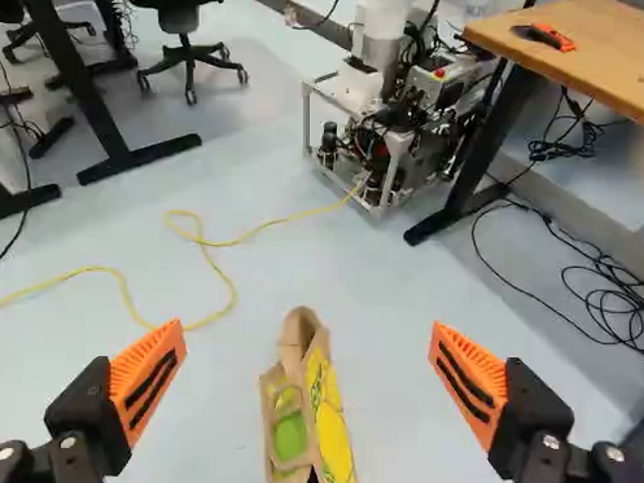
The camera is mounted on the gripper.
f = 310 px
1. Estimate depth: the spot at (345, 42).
245.4 centimeters
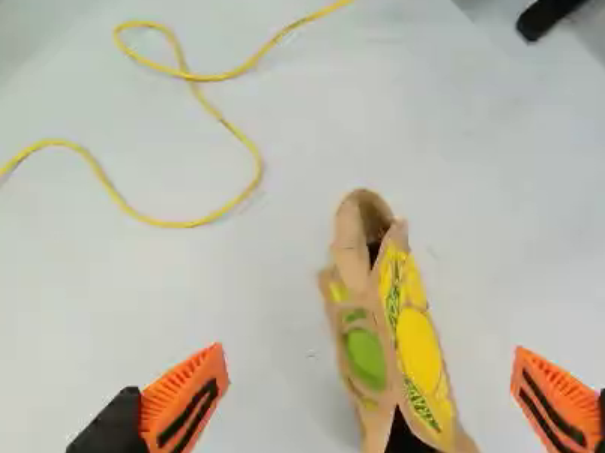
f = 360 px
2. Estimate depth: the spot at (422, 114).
85.5 centimeters
